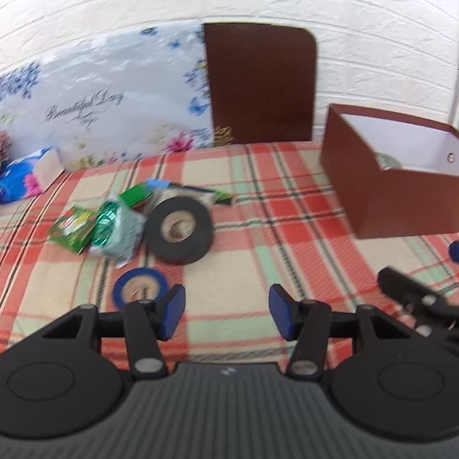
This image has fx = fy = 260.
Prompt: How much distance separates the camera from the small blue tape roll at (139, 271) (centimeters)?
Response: ~25.3 cm

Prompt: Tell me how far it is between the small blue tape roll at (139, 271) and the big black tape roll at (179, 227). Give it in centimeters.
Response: ~6.6 cm

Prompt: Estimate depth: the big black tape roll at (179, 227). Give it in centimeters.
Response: ~28.6 cm

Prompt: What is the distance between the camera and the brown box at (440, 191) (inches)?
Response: ~9.1 in

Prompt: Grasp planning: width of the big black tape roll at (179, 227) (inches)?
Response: ~3.1 in

